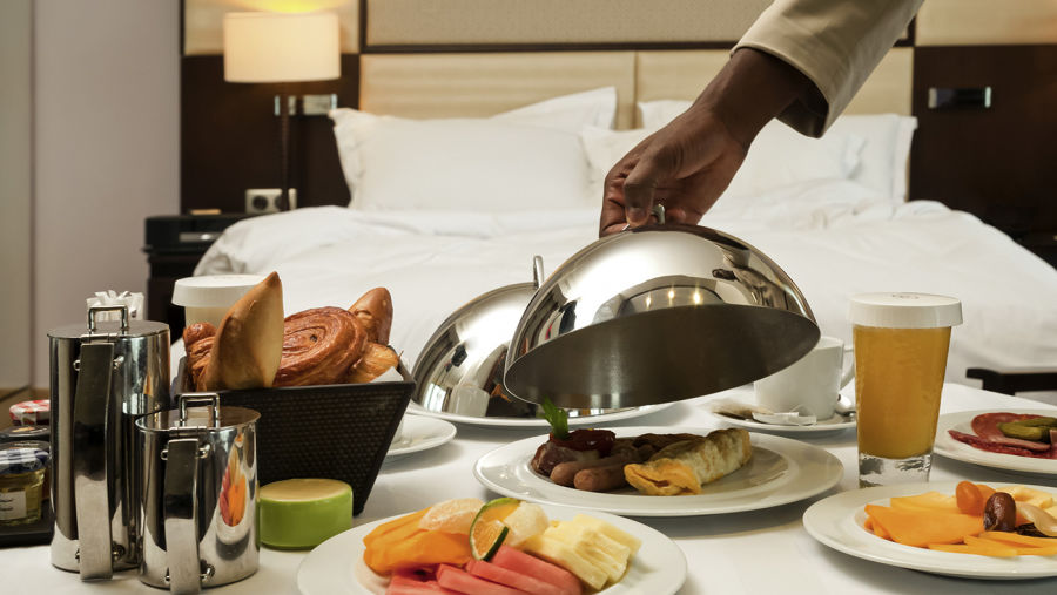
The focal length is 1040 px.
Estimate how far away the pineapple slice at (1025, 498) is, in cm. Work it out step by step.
Opposite edges: (1001, 490), (1056, 503)
Real span ~ 4.3 cm
Apparent span = sqrt((1056 - 1001)**2 + (503 - 490)**2) = 57 px
Distance = focal length * real span / apparent span = 1040 * 4.3 / 57 = 78.5 cm
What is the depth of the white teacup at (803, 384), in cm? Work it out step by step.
Opposite edges: (761, 409), (850, 349)
Real span ~ 12.0 cm
Apparent span = sqrt((850 - 761)**2 + (409 - 349)**2) = 107 px
Distance = focal length * real span / apparent span = 1040 * 12.0 / 107 = 116.6 cm
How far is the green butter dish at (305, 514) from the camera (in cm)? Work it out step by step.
Opposite edges: (257, 514), (352, 514)
Real span ~ 7.1 cm
Apparent span = 352 - 257 = 95 px
Distance = focal length * real span / apparent span = 1040 * 7.1 / 95 = 77.7 cm
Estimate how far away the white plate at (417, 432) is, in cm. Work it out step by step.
Opposite edges: (390, 444), (456, 433)
Real span ~ 7.2 cm
Apparent span = sqrt((456 - 390)**2 + (444 - 433)**2) = 67 px
Distance = focal length * real span / apparent span = 1040 * 7.2 / 67 = 111.8 cm
